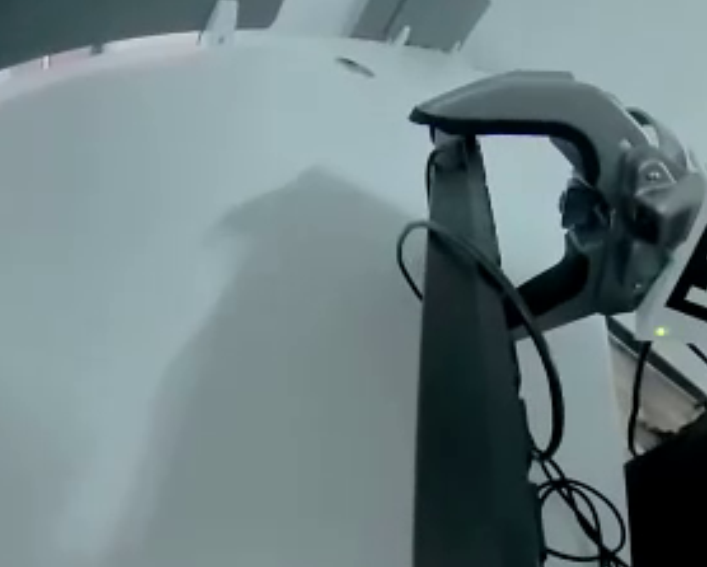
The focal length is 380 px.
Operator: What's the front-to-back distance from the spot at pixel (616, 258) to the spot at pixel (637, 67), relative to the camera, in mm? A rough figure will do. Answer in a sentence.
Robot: It's 1159 mm deeper.
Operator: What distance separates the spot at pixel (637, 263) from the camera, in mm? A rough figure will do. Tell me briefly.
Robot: Depth: 170 mm.
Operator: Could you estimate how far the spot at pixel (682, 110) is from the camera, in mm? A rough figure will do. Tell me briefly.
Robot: Approximately 1331 mm.
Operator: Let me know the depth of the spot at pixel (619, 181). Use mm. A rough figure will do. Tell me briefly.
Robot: Looks like 168 mm.
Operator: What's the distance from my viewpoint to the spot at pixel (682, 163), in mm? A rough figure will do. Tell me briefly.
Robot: About 153 mm.
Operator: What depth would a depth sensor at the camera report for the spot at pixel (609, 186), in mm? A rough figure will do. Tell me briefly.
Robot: Maybe 171 mm.
